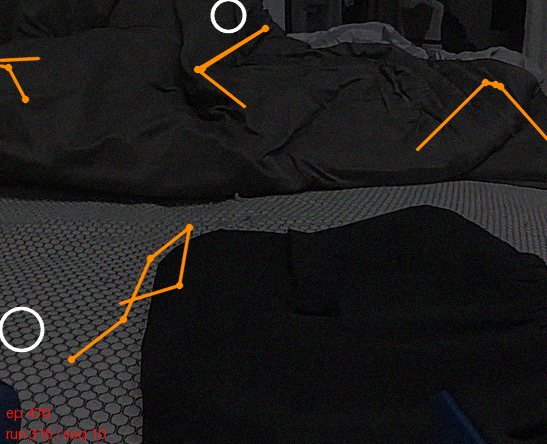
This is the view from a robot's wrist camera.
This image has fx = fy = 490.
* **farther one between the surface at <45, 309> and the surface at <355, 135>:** The surface at <355, 135>.
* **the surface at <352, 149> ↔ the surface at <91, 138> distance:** 0.40 metres.
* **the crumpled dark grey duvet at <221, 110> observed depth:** 0.75 metres.
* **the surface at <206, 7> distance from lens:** 0.95 metres.
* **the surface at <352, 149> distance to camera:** 0.77 metres.
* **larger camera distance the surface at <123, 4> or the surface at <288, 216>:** The surface at <123, 4>.
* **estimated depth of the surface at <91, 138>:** 0.67 metres.
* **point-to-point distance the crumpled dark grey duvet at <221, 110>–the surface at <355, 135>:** 0.22 metres.
